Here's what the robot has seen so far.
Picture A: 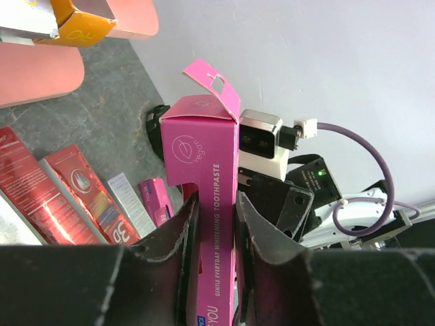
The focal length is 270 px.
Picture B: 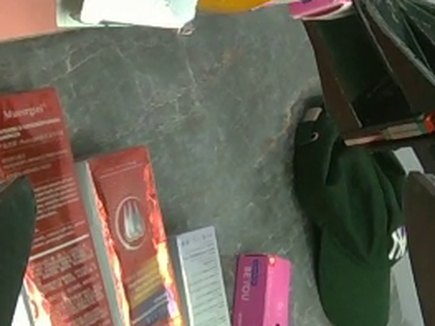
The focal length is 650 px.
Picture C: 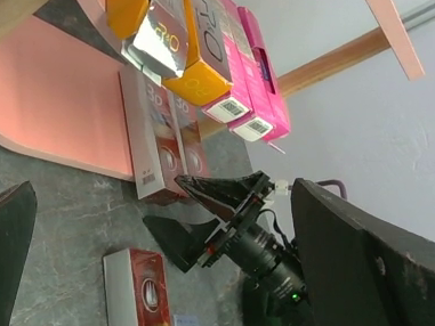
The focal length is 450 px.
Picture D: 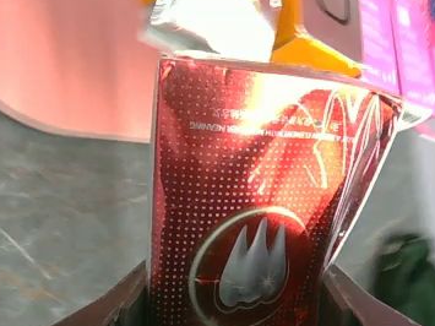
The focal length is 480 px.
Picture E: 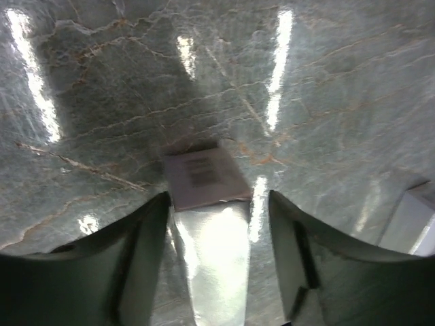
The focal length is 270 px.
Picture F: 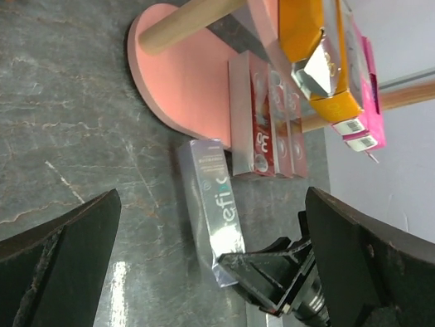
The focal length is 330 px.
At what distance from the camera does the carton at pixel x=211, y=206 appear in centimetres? Roughly 37.6 cm.
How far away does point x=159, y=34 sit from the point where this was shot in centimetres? Roughly 36.0 cm.
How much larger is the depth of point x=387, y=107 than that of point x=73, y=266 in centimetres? Roughly 44.0 cm.
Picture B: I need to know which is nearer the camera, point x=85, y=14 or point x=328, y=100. Point x=85, y=14.
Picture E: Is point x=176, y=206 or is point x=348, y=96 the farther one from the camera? Point x=348, y=96.
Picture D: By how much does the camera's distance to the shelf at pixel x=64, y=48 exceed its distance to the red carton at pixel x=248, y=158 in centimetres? Roughly 24.7 cm.
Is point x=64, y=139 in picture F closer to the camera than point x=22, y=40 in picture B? Yep.
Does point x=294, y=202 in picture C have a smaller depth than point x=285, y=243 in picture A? Nope.
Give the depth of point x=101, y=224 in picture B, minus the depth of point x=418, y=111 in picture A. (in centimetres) -31.2 cm.
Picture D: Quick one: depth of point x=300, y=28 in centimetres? Roughly 19.1 cm.
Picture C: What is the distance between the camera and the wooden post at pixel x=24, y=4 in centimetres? Roughly 34.3 cm.
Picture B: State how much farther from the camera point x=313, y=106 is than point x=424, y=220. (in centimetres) Roughly 60.1 cm.
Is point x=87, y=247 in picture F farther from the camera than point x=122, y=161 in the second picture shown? Nope.
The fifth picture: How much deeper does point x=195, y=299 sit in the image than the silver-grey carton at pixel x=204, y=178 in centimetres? Roughly 2.4 cm.
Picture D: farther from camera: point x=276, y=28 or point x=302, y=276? Point x=276, y=28.
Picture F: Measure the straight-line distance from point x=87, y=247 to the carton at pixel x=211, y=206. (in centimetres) Roughly 26.7 cm.
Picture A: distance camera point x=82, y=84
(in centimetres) Roughly 49.6 cm.
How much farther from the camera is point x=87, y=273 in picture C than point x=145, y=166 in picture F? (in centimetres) 7.2 cm.
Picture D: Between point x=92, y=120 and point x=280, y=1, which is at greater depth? Point x=92, y=120.
